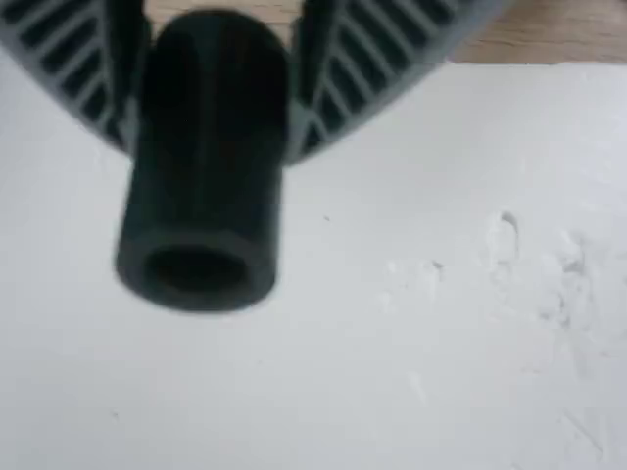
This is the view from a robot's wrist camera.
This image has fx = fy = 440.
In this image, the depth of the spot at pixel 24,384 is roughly 8.6 in.
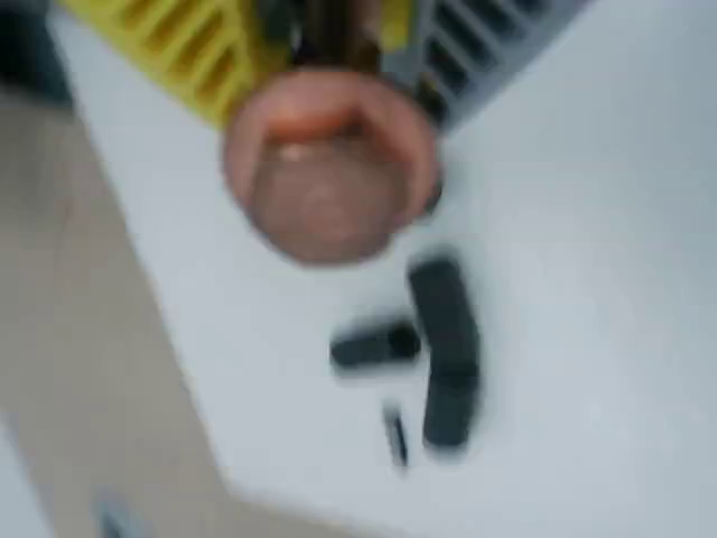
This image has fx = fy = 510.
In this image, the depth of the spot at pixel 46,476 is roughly 8.8 in.
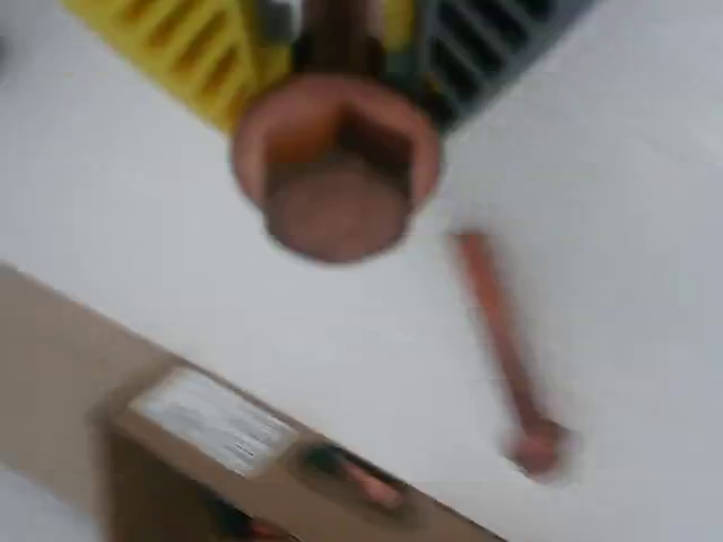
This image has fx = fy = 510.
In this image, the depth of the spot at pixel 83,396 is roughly 9.4 in.
